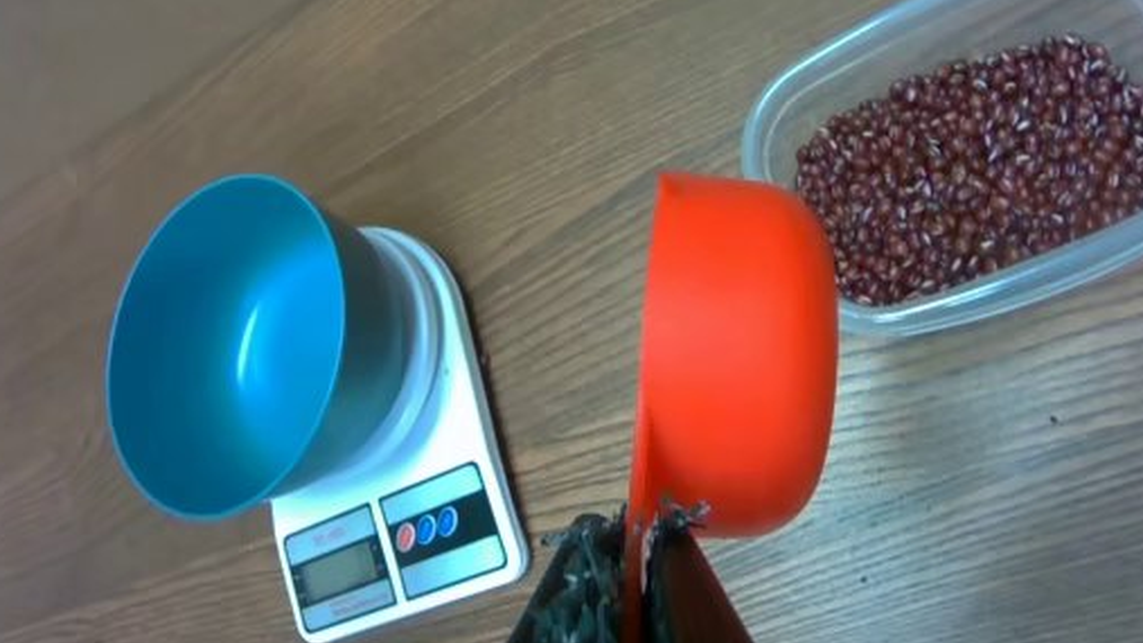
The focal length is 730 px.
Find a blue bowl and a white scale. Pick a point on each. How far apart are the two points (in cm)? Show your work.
Blue bowl: pixel (255, 344), depth ≈ 42.2 cm
White scale: pixel (400, 535), depth ≈ 38.7 cm
Gap in the image plane ≈ 13.8 cm
Depth gap = 42.2 - 38.7 = 3.5 cm
Straight-line distance = √(gap in the image plane² + depth gap²) = √(13.8² + 3.5²) = 14.2 cm
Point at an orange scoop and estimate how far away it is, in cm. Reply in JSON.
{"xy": [740, 303], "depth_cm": 9.7}
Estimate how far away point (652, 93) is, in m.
0.401
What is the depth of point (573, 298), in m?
0.395
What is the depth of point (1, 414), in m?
0.590
